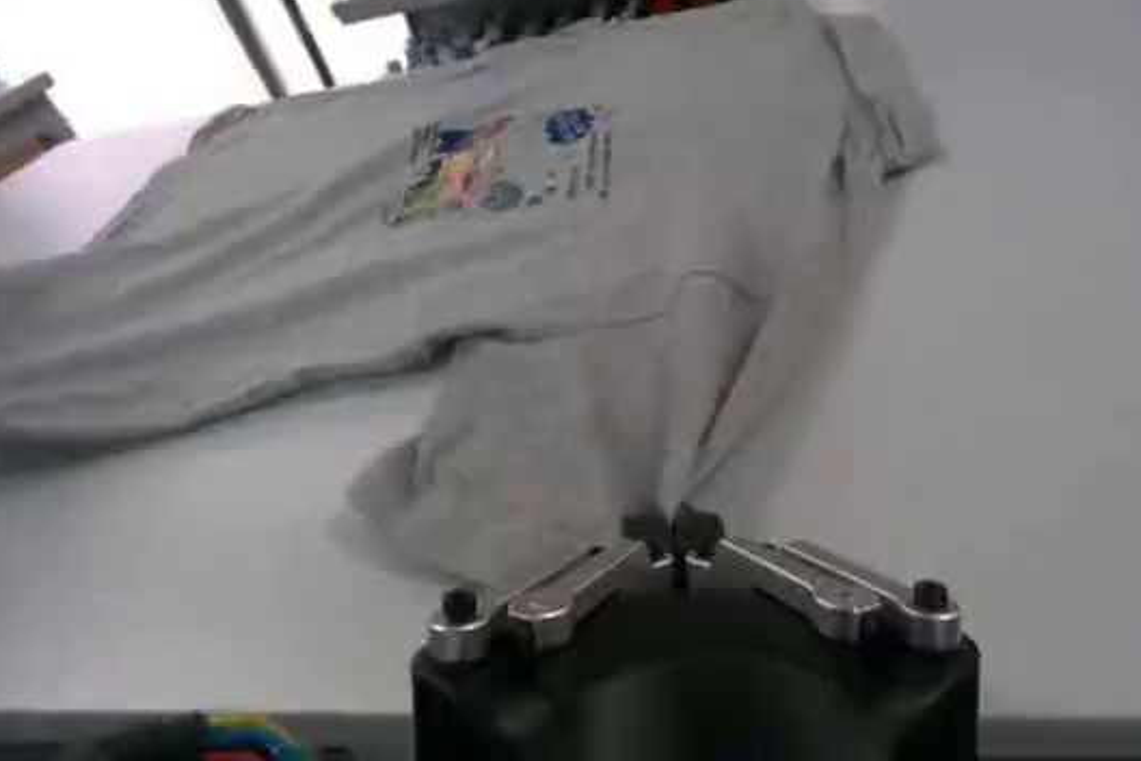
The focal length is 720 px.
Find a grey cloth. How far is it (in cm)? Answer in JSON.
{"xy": [567, 217], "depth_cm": 37.1}
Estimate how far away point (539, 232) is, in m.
0.367
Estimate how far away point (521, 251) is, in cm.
36.1
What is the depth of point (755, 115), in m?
0.394
